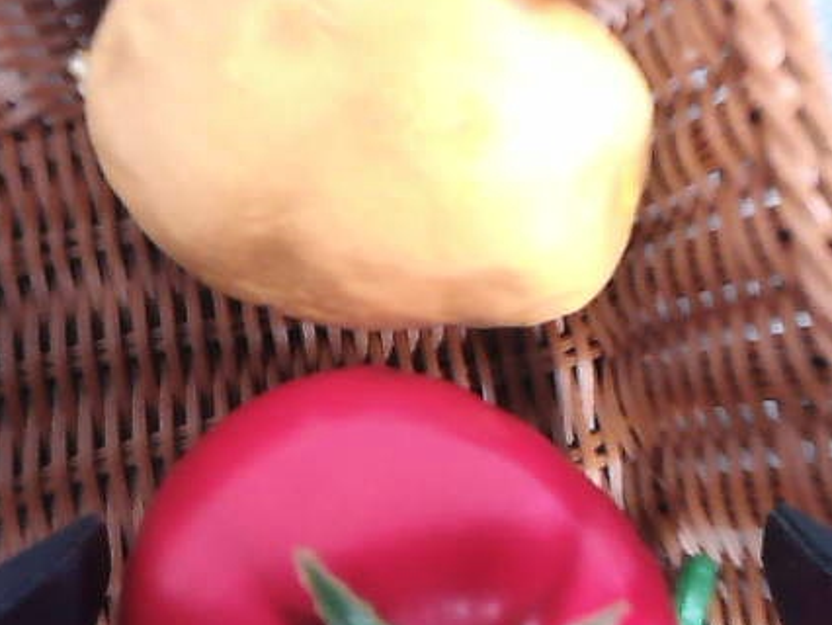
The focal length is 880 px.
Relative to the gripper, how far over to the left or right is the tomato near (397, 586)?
6 millimeters to the left.
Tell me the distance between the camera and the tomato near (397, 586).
~110 millimeters.
